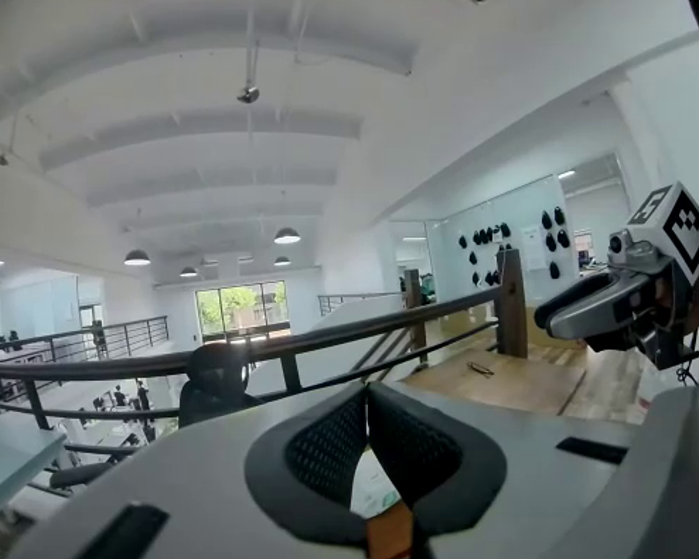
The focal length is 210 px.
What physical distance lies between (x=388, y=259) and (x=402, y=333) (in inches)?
60.12

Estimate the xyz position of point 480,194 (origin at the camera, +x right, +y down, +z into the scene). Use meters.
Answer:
(2.142, -1.412, 3.021)

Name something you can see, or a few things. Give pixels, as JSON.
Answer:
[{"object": "pack", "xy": [371, 486]}]

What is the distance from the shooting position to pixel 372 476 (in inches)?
14.25

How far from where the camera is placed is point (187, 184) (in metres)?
3.42

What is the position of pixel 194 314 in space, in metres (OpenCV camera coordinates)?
(-4.488, 1.018, 5.457)

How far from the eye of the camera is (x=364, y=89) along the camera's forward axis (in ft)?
7.53

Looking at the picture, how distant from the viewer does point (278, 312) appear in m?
5.76

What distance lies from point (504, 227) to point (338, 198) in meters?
3.24

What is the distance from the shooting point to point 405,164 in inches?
91.50

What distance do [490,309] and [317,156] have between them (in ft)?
12.55

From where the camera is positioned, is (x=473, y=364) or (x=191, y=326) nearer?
(x=473, y=364)

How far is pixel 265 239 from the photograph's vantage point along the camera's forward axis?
5.93m

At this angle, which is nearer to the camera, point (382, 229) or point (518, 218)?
point (518, 218)

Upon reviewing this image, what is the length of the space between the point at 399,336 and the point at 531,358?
1662 mm

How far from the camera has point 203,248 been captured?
17.848 feet

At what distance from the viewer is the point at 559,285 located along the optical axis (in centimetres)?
222.9

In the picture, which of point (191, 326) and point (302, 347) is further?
point (191, 326)
